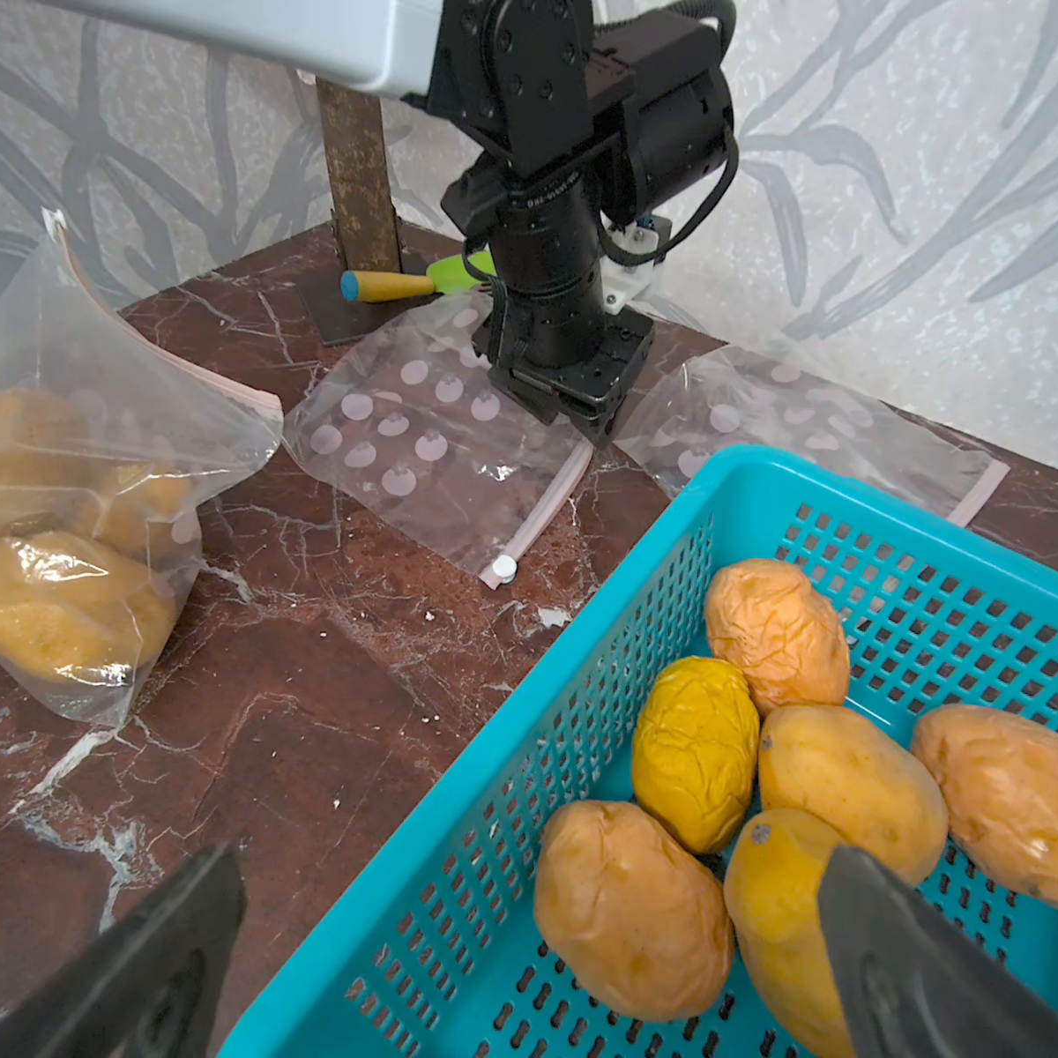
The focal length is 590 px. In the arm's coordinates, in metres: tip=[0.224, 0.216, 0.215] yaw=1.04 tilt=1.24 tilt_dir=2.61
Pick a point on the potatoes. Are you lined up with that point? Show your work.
Potatoes: at (844, 787)
Spot straight below the gripper: (521, 1049)
Error right in the picture ≈ 0.136 m
Error up in the picture ≈ 0.078 m
Picture right, in the arm's axes = (cos(yaw), sin(yaw)) = (cos(1.04), sin(1.04)) = (0.506, 0.862)
Picture up, in the arm's axes = (-sin(yaw), cos(yaw)) = (-0.862, 0.506)
Move = error right × picture right + error up × picture up = 0.136 × (0.506, 0.862) + 0.078 × (-0.862, 0.506) = (0.002, 0.157) m
New position = tip + move = (0.224, 0.216) + (0.002, 0.157) = (0.226, 0.373) m
Distance to move = √(0.002² + 0.157²) = 0.157 m
Lined up (within 0.02 m)? 0.157 ≥ 0.02, so no
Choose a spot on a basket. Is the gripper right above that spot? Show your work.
Basket: at (982, 570)
Spot straight below the gripper: (521, 1049)
Error right in the picture ≈ 0.217 m
Error up in the picture ≈ 0.159 m
Picture right, in the arm's axes = (cos(yaw), sin(yaw)) = (cos(1.04), sin(1.04)) = (0.506, 0.862)
Picture up, in the arm's axes = (-sin(yaw), cos(yaw)) = (-0.862, 0.506)
Move = error right × picture right + error up × picture up = 0.217 × (0.506, 0.862) + 0.159 × (-0.862, 0.506) = (-0.027, 0.268) m
New position = tip + move = (0.224, 0.216) + (-0.027, 0.268) = (0.197, 0.484) m
Distance to move = √((-0.027)² + 0.268²) = 0.269 m
Lined up (within 0.02 m)? 0.269 ≥ 0.02, so no
